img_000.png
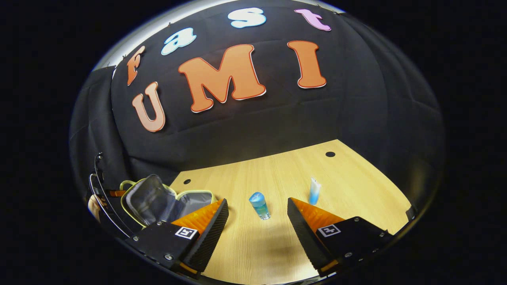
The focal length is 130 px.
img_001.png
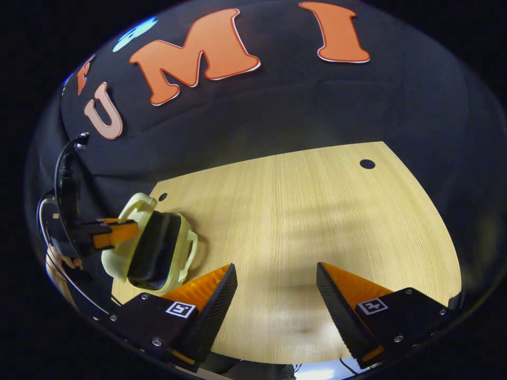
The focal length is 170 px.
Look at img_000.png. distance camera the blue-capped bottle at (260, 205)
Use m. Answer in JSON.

{"result_m": 0.316}

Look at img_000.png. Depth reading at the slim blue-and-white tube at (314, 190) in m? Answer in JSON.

{"result_m": 0.339}

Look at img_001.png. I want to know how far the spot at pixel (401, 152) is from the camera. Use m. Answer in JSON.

{"result_m": 0.515}

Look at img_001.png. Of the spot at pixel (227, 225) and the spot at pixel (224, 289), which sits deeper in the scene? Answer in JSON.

{"result": "spot at pixel (227, 225)"}

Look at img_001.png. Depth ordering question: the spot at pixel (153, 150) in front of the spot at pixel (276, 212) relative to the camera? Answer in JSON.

{"result": false}

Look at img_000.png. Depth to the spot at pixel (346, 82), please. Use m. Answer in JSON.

{"result_m": 0.488}

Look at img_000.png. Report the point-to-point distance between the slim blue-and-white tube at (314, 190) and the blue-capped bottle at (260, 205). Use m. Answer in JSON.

{"result_m": 0.175}

